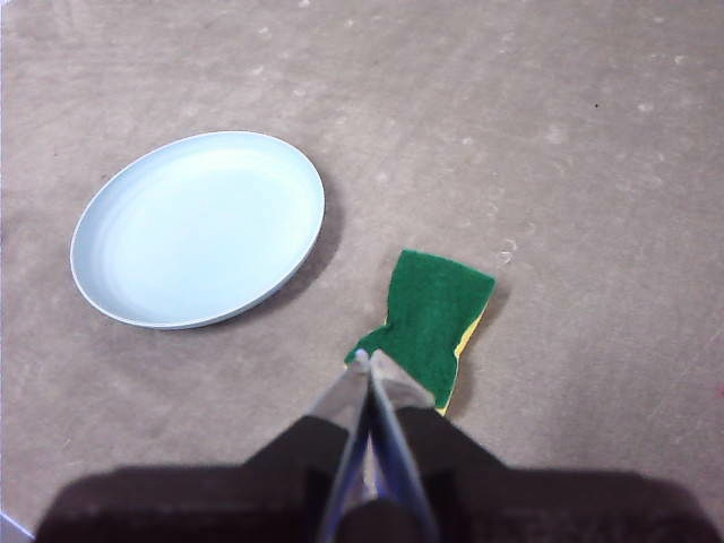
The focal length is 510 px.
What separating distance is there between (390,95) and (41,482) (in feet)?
1.384

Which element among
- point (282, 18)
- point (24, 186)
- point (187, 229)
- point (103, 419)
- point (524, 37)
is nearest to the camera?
point (103, 419)

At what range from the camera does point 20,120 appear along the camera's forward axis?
544 millimetres

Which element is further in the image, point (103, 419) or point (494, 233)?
point (494, 233)

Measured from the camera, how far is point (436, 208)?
414mm

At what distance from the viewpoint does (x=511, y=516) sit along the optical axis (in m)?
0.053

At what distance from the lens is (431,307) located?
1.050 feet

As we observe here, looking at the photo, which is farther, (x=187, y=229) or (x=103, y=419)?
(x=187, y=229)

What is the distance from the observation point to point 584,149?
1.418ft

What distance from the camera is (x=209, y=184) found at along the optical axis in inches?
17.66

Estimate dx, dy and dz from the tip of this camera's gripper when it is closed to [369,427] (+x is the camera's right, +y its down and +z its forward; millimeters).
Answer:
(-1, 6, -8)

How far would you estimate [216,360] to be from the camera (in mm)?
355

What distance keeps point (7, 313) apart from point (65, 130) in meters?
0.221

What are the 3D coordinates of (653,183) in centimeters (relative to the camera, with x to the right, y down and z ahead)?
(22.2, -6.8, 40.3)

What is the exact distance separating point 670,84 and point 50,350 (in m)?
0.564

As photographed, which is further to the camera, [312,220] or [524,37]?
[524,37]

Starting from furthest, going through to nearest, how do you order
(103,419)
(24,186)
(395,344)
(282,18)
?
(282,18) → (24,186) → (103,419) → (395,344)

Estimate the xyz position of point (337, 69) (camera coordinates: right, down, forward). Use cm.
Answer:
(-3.5, -21.1, 53.8)

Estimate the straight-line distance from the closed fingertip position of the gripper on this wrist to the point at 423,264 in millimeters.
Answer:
221

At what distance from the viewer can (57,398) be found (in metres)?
0.350

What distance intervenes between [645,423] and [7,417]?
0.410m

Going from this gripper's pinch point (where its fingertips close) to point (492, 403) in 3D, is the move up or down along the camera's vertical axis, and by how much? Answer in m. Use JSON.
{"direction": "down", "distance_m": 0.053}

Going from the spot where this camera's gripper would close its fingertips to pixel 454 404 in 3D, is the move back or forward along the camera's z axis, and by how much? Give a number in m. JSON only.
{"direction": "forward", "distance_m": 0.196}

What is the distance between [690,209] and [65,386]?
0.470 metres

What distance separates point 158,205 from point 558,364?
0.342 meters

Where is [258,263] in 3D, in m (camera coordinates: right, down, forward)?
(-0.087, -0.006, 0.393)

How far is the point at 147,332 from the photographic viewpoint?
375 millimetres
